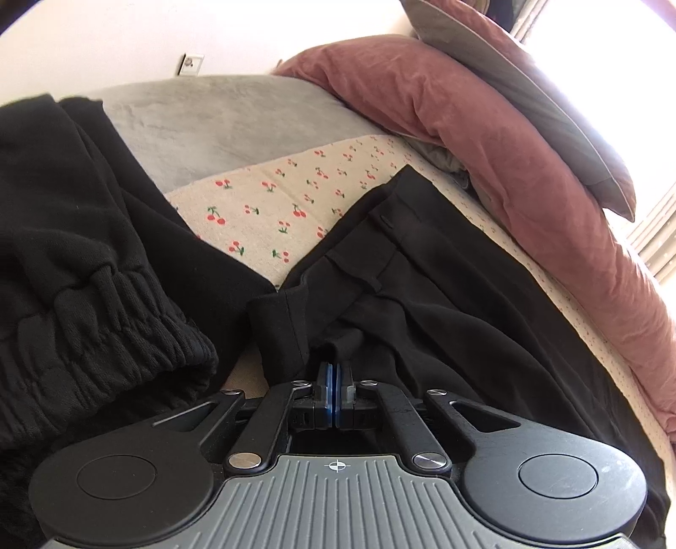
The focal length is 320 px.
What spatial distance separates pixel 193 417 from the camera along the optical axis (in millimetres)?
80

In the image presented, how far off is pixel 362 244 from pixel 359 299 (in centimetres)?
6.0

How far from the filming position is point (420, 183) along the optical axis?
0.367m

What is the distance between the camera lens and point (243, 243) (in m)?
0.213

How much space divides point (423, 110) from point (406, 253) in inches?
13.23

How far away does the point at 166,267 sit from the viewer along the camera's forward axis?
147mm

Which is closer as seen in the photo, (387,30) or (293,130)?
(293,130)

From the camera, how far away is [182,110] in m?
0.272

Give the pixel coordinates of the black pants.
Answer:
(456,304)

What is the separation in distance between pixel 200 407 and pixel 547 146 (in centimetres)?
62.2

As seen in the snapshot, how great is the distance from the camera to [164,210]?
177mm

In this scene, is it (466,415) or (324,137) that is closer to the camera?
(466,415)

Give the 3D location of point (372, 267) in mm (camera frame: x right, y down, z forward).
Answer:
(27, -20, 247)

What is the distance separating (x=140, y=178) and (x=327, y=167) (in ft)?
0.687

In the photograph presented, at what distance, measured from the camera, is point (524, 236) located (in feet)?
1.561

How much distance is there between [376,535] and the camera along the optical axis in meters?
0.041

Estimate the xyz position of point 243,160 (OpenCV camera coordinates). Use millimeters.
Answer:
(-90, -126, 271)

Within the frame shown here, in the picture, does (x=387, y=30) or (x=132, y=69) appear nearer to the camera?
(x=132, y=69)

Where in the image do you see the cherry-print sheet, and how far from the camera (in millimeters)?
(270, 210), 245 millimeters
